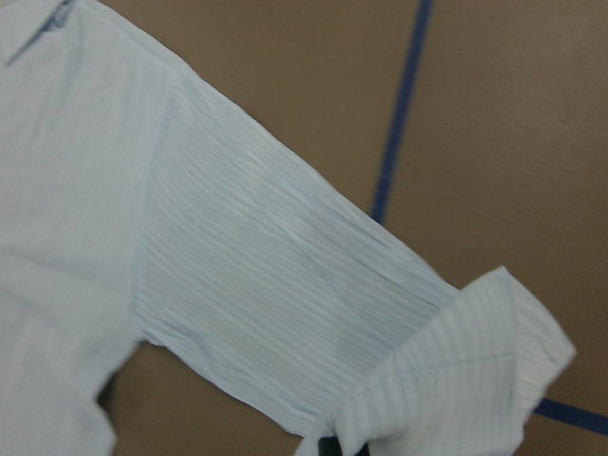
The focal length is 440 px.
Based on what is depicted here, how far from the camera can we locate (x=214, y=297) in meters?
0.32

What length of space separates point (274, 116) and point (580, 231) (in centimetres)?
21.9

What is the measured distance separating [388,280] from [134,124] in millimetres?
247

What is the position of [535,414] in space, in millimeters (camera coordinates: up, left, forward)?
(-106, -129, 246)

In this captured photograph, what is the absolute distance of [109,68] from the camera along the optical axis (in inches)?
15.45

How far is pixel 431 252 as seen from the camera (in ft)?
0.92

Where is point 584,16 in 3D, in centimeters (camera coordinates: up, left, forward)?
(13.6, -18.1, 28.2)

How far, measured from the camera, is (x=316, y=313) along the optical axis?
294 millimetres

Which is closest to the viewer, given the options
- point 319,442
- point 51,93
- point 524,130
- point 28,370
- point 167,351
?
point 319,442

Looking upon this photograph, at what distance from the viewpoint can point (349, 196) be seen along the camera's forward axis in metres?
0.30

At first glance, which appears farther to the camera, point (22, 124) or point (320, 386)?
point (22, 124)

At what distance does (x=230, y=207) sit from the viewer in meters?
0.33

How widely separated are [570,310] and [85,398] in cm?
33.6

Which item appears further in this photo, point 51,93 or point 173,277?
point 51,93

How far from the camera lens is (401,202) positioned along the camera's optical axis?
293mm

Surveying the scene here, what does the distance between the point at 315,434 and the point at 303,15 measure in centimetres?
30.5

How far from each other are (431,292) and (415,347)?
10.6cm

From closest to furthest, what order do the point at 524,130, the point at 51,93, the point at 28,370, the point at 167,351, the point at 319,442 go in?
the point at 319,442, the point at 524,130, the point at 167,351, the point at 28,370, the point at 51,93

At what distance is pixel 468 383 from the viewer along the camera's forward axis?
0.18m

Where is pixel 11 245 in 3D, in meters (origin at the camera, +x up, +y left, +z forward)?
(-0.017, 0.255, 0.381)

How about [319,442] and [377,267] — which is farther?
[377,267]

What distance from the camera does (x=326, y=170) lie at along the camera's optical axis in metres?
0.31

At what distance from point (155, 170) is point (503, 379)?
0.28 m
